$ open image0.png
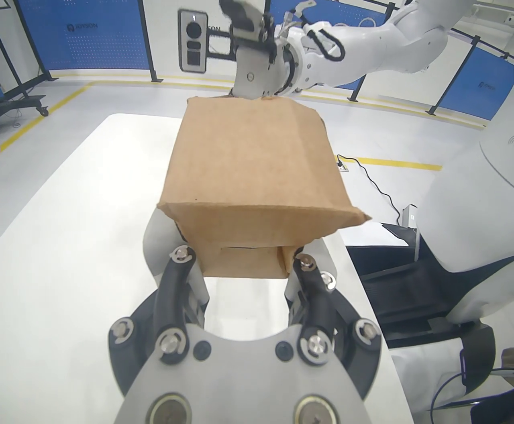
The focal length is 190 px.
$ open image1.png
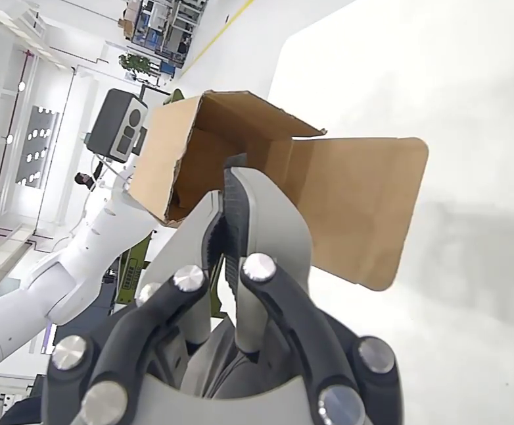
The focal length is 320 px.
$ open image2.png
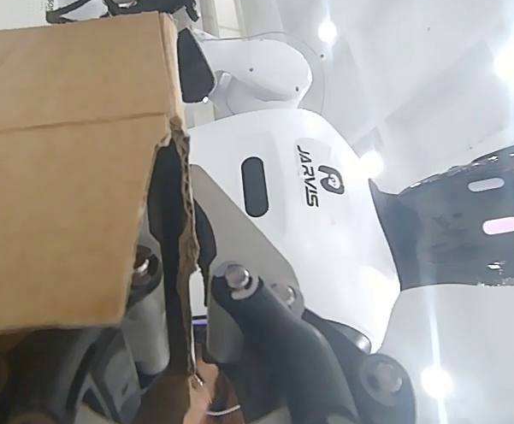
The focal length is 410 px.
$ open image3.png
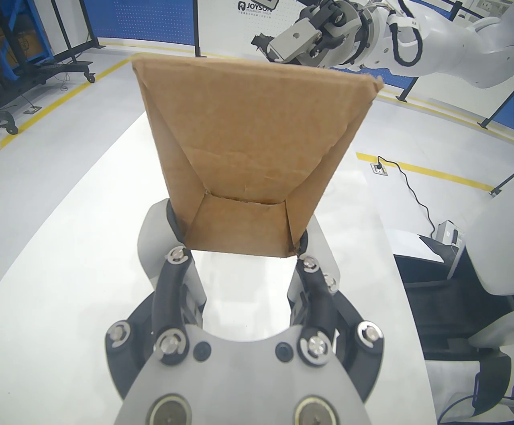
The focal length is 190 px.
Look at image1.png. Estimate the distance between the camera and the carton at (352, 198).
18.4 centimeters.

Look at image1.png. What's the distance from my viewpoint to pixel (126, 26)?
405.0 centimeters.

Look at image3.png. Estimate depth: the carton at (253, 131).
6.8 centimeters.

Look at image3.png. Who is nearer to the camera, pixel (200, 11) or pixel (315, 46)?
Pixel (315, 46).

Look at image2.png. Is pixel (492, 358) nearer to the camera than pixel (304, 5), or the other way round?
Pixel (492, 358).

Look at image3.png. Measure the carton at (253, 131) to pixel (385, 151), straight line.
217.9 centimeters.

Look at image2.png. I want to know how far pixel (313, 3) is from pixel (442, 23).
177.0 centimeters.

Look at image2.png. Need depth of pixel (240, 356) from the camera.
8.7 centimeters.

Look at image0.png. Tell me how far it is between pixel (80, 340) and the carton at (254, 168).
29.0 centimeters.

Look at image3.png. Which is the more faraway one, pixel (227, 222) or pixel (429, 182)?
Pixel (429, 182).

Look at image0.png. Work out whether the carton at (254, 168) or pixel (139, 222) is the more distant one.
Pixel (139, 222).

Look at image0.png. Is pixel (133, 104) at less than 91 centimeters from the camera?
No.

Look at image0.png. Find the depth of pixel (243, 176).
7.4 centimeters.

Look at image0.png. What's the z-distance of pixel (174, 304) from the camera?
7.2 centimeters.

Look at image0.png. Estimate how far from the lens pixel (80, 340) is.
20.9 centimeters.

